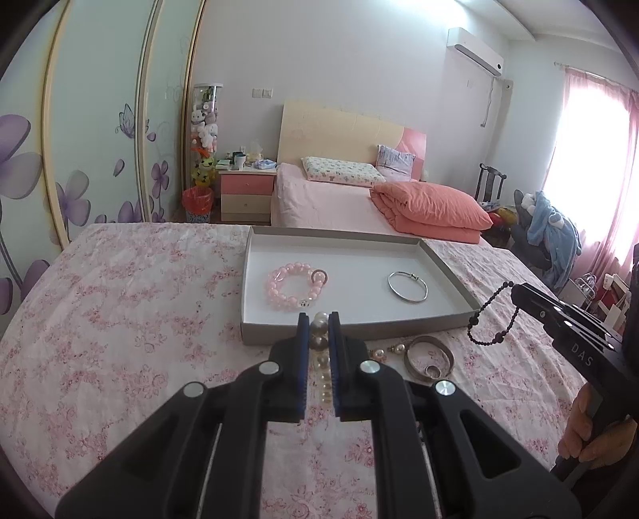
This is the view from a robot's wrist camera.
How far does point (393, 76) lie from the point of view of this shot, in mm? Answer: It's 1836 millimeters away.
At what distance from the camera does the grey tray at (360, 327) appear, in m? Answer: About 0.254 meters.
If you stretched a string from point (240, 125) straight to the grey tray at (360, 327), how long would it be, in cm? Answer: Somewhere around 221.0 centimeters.
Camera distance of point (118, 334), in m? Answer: Close to 0.205 meters.
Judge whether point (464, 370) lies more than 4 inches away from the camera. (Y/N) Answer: Y
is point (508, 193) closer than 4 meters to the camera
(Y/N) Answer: Y
